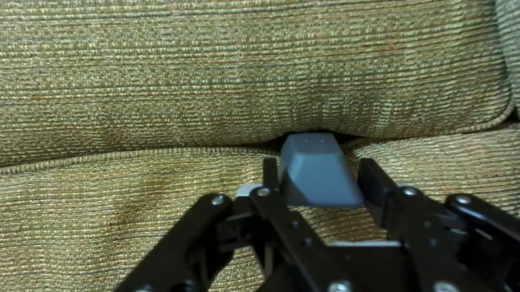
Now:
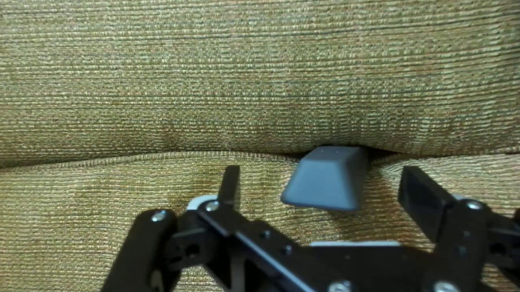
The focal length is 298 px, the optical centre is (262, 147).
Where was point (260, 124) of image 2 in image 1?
[214, 114]
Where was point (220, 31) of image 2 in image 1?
[157, 9]
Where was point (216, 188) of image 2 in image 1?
[170, 188]
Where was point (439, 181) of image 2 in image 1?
[399, 166]
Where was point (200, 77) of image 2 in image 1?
[139, 63]
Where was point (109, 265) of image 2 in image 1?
[50, 285]
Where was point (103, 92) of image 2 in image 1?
[18, 85]
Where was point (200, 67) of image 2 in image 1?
[138, 52]
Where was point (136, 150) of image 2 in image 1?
[71, 150]
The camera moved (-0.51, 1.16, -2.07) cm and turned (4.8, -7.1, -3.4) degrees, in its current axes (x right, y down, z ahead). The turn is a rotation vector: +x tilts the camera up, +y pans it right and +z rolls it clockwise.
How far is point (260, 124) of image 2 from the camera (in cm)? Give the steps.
In image 1: (214, 114)
Lens distortion: small
With the camera's turn undone = (214, 114) rotated by (-4.8, 7.1, 3.4) degrees = (253, 138)
Disparity in y = 138 - 124 = 14 px
Pixels from centre = 138 - 147 = -9 px
Depth = (focal length · move down - pixels from centre · move ahead) / disparity = (298 · 1.16 - (-9) · (-2.07)) / 14 = (345.68 - 18.63) / 14 = 327.05 / 14 = 23.4 cm
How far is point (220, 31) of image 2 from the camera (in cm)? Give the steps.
In image 1: (157, 9)
Lens distortion: small
With the camera's turn undone = (157, 9) rotated by (-4.8, 7.1, 3.4) degrees = (207, 38)
Disparity in x = 207 - 220 = -13 px
Pixels from centre = 207 - 262 = -55 px
Depth = (focal length · move right - pixels from centre · move ahead) / disparity = (298 · (-0.51) - (-55) · (-2.07)) / (-13) = (-151.98 - 113.85) / (-13) = -265.83 / (-13) = 20.4 cm
